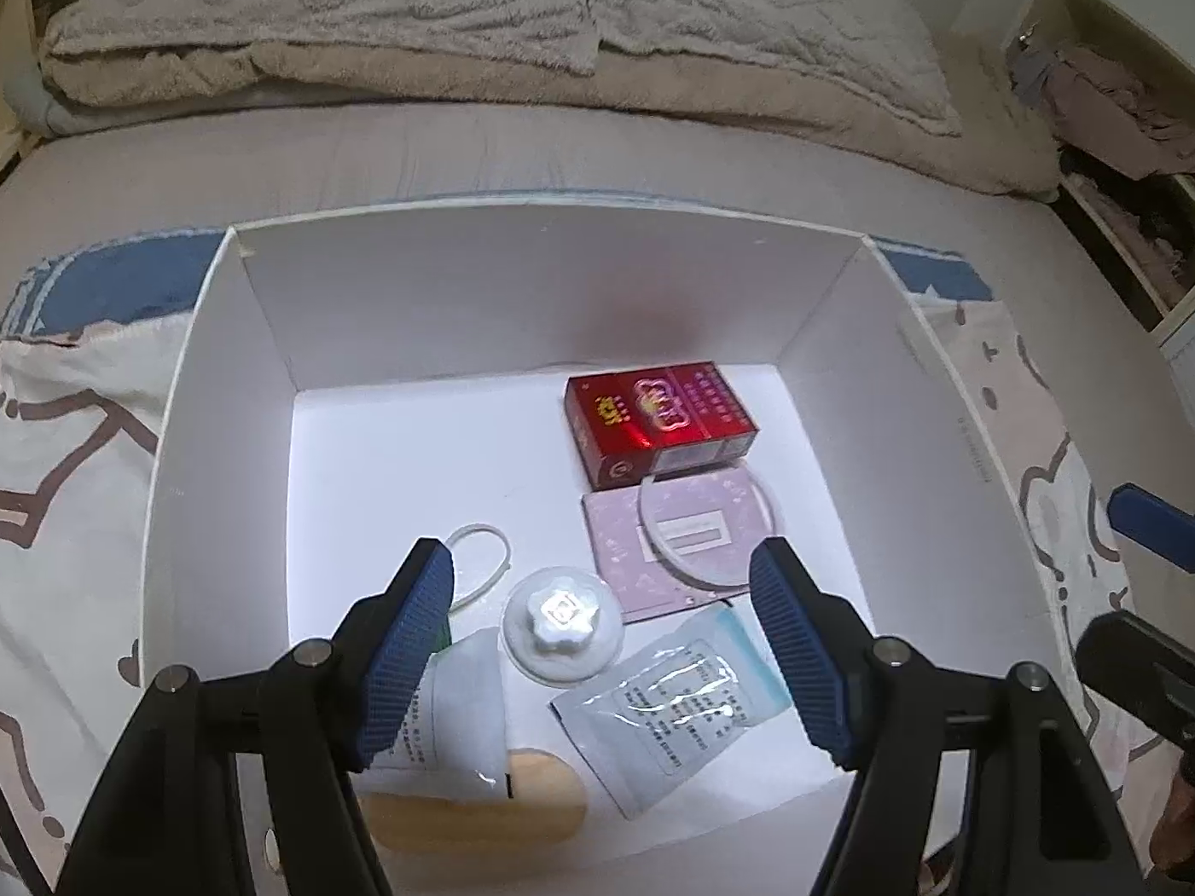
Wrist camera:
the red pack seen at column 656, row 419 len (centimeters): 9.2
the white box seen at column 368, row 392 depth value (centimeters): 26.1
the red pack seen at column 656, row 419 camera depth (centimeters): 25.8
